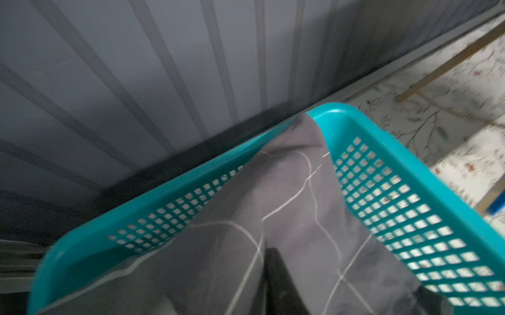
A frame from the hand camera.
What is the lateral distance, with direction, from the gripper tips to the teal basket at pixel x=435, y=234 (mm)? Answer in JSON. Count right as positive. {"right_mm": 170}
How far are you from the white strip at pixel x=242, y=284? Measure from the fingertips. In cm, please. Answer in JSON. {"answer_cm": 2}
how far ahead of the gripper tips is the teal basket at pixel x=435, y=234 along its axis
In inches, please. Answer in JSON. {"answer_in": 2}
